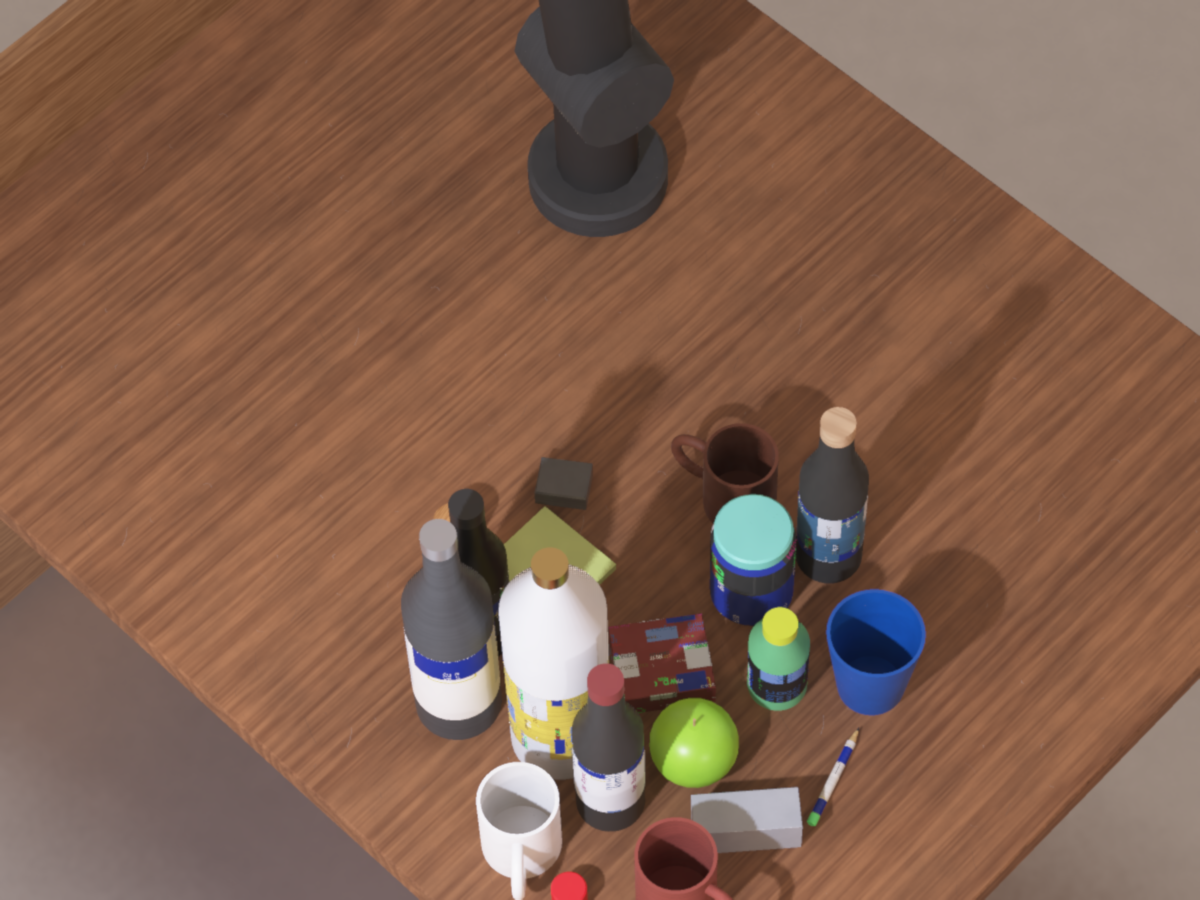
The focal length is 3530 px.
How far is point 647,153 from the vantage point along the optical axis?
3347 millimetres

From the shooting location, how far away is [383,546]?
10.429ft

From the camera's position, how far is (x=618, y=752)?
2.908 meters

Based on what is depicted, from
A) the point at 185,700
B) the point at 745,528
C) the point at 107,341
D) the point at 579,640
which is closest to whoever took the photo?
the point at 579,640

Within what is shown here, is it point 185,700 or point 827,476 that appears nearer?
point 827,476

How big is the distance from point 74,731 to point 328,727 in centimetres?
80.5

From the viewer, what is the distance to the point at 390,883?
146.59 inches

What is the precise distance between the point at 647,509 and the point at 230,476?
0.382 meters

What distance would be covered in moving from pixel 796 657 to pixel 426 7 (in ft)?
2.761

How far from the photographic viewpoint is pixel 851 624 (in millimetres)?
3061

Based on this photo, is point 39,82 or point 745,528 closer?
point 745,528

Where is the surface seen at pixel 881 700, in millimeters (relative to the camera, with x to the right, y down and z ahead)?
(243, 216, 3049)

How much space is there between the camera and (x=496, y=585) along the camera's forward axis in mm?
3012

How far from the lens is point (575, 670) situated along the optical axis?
288.6 centimetres

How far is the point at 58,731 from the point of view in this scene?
12.536ft

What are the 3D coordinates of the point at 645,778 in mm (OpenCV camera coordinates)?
(39, 284, 3058)

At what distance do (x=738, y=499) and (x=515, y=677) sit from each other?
0.277m
